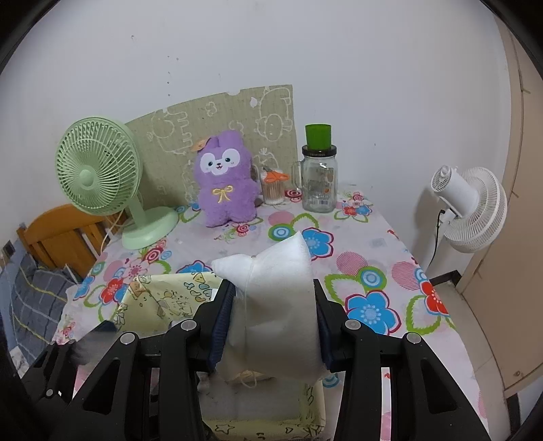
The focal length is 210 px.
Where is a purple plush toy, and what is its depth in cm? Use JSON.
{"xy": [229, 192], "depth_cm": 42.2}
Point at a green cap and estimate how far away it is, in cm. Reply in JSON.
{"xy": [317, 133], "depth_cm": 35.8}
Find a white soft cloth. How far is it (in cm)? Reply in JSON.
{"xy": [272, 339], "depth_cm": 8.7}
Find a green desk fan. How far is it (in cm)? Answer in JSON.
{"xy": [98, 164], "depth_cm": 26.6}
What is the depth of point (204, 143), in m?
0.441
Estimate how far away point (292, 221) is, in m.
0.435
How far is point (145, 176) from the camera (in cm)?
51.2
